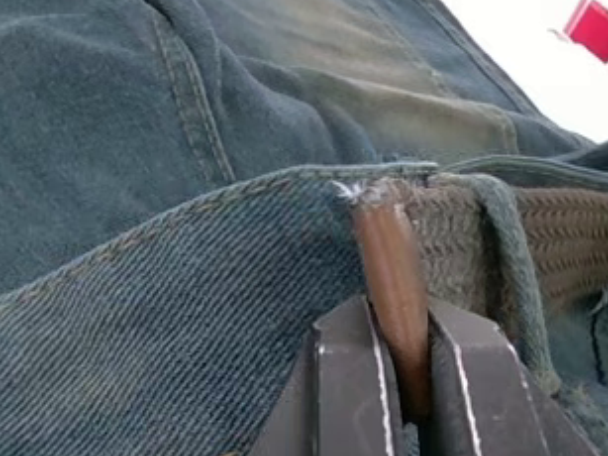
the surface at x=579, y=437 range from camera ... 6.8 centimetres.
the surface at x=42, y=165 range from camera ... 19.3 centimetres.
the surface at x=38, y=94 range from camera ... 21.1 centimetres.
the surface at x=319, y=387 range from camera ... 7.3 centimetres.
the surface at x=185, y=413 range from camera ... 11.6 centimetres.
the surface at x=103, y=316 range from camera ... 13.1 centimetres.
